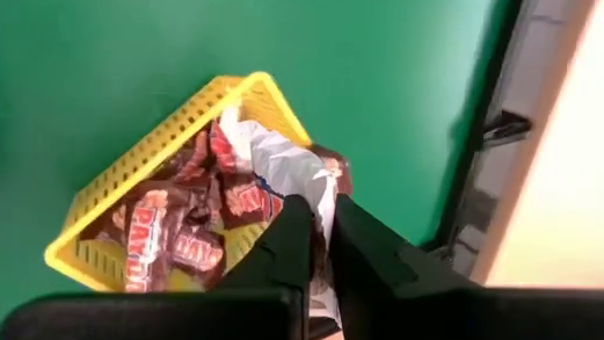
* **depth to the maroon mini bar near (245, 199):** 0.236 m
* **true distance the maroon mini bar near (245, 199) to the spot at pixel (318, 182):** 0.144 m
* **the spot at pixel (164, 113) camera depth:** 0.241 m
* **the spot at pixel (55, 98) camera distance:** 0.203 m
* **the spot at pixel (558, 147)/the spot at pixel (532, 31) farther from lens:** The spot at pixel (558, 147)
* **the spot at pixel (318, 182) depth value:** 0.099 m
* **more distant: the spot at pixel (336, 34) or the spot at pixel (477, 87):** The spot at pixel (477, 87)
